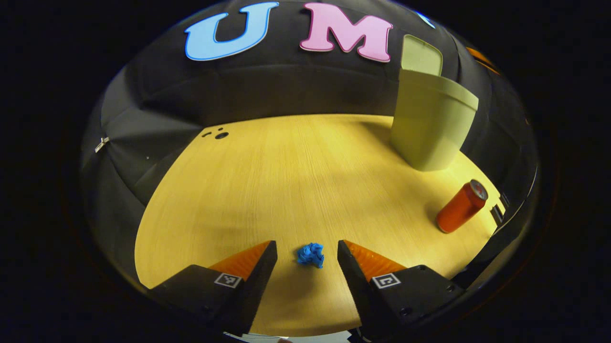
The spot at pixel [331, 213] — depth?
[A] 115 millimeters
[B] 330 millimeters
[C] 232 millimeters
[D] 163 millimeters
[C] 232 millimeters
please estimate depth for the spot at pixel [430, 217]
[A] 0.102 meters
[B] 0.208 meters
[B] 0.208 meters
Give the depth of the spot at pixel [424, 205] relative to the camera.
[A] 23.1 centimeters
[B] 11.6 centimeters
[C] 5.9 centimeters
[A] 23.1 centimeters
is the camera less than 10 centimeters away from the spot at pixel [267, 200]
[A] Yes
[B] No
[B] No
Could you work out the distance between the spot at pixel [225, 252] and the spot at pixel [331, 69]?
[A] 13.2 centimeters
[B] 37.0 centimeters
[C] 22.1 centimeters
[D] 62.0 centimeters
[D] 62.0 centimeters
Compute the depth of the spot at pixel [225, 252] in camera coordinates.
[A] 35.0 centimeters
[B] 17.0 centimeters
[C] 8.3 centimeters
[B] 17.0 centimeters
